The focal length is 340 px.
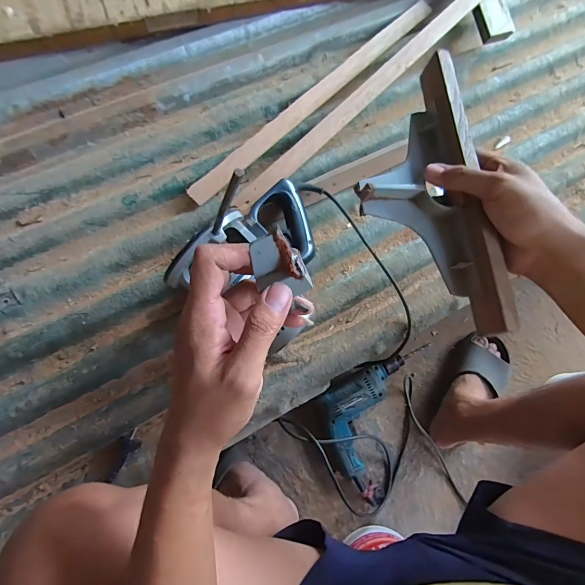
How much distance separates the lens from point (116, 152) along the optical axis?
620mm

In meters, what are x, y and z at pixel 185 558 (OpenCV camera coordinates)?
(-0.072, 0.178, 0.225)

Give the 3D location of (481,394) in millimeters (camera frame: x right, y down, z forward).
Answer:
(378, 205, 684)

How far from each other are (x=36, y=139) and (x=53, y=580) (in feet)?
2.196

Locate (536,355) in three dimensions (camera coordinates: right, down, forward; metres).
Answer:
(0.571, 0.148, 0.801)

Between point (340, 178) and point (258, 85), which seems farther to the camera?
point (258, 85)

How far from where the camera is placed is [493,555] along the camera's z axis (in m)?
0.392

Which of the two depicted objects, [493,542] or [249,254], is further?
[493,542]

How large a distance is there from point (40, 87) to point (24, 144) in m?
0.117

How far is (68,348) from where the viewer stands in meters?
0.568

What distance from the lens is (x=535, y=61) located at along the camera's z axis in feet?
2.579

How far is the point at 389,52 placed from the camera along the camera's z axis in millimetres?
746

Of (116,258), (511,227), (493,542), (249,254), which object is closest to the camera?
(249,254)

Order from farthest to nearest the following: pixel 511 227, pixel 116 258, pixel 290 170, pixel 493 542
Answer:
pixel 290 170 → pixel 116 258 → pixel 493 542 → pixel 511 227

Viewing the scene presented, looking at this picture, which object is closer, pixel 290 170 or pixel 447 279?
pixel 447 279

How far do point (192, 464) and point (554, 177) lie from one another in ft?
2.804

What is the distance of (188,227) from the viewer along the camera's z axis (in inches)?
24.32

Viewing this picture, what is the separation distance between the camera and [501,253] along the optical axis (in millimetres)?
317

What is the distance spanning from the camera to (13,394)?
0.525 meters

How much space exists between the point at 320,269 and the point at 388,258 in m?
0.131

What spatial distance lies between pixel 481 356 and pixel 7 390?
0.893 metres

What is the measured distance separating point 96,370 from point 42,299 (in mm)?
159

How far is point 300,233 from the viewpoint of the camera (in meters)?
0.582
